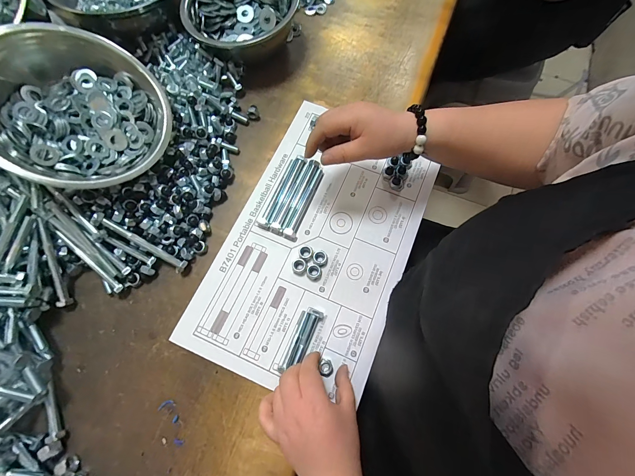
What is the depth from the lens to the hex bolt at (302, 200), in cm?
38.0
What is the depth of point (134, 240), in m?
0.339
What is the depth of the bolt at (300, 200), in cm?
38.5
